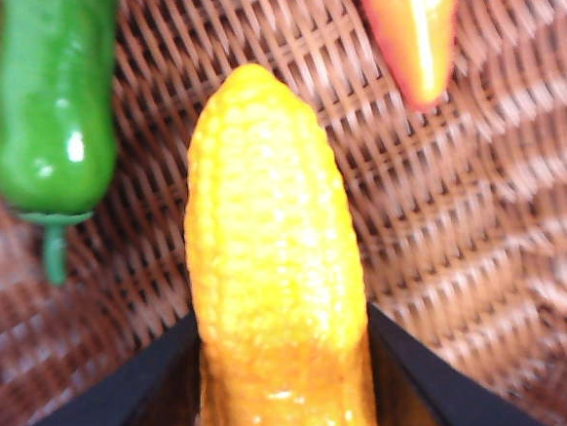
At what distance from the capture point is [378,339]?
100mm

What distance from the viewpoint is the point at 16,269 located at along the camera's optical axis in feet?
0.415

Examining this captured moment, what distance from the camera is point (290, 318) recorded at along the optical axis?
0.092 m

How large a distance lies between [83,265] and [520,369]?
152 mm

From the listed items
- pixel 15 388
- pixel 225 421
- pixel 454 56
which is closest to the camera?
pixel 225 421

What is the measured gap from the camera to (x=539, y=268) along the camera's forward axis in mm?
146

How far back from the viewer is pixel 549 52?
119 mm

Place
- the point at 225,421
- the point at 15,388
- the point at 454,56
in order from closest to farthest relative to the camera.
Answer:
the point at 225,421 < the point at 15,388 < the point at 454,56

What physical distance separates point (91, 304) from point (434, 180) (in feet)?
0.395

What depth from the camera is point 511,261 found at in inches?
5.98

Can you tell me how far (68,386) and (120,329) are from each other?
0.025m

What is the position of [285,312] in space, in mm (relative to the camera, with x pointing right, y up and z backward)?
(1, -21, -92)

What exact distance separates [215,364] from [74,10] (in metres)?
0.100

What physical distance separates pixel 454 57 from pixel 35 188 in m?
0.131

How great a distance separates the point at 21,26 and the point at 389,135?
0.369 feet

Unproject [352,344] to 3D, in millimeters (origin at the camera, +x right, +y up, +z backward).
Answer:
(15, -28, -95)

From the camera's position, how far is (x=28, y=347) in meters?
0.123

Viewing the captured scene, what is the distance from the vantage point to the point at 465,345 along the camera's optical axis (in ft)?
0.509

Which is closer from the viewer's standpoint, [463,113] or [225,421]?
[225,421]

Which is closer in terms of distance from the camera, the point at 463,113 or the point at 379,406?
the point at 379,406

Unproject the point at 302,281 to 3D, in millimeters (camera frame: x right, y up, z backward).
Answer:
(4, -14, -93)

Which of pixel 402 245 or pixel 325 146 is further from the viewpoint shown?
pixel 402 245

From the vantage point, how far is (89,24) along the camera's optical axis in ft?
0.405
